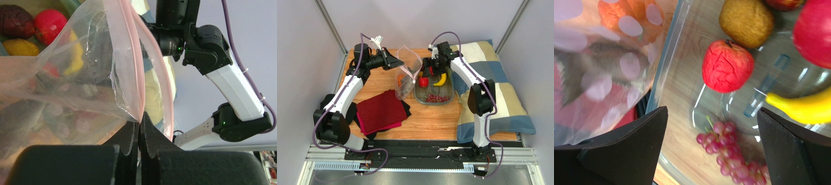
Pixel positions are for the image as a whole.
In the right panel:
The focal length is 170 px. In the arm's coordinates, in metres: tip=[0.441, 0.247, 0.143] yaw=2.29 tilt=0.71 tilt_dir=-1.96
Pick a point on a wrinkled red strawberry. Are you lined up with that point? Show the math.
Wrinkled red strawberry: at (727, 65)
Going straight down, the gripper lands at: (731, 92)
Gap right in the image ~ -0.002 m
Gap up in the image ~ 0.036 m
Image right, in the arm's axes = (cos(yaw), sin(yaw)) = (cos(2.29), sin(2.29)) = (-0.659, 0.752)
Image up, in the arm's axes = (-sin(yaw), cos(yaw)) = (-0.752, -0.659)
Move = gap right * image right + gap up * image up = -0.002 * (-0.659, 0.752) + 0.036 * (-0.752, -0.659) = (-0.026, -0.025) m
New position = tip + move = (0.441, 0.247) + (-0.026, -0.025) = (0.415, 0.222) m
Length of the move = sqrt((-0.026)**2 + (-0.025)**2) = 0.036 m
Lined up (within 0.02 m)? 0.036 >= 0.02, so no
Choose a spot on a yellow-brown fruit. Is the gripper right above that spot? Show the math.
Yellow-brown fruit: at (746, 21)
Going straight down, the gripper lands at: (731, 92)
Gap right in the image ~ 0.016 m
Gap up in the image ~ 0.084 m
Image right, in the arm's axes = (cos(yaw), sin(yaw)) = (cos(2.29), sin(2.29)) = (-0.659, 0.752)
Image up, in the arm's axes = (-sin(yaw), cos(yaw)) = (-0.752, -0.659)
Move = gap right * image right + gap up * image up = 0.016 * (-0.659, 0.752) + 0.084 * (-0.752, -0.659) = (-0.074, -0.043) m
New position = tip + move = (0.441, 0.247) + (-0.074, -0.043) = (0.367, 0.204) m
Length of the move = sqrt((-0.074)**2 + (-0.043)**2) = 0.086 m
Lined up (within 0.02 m)? 0.086 >= 0.02, so no
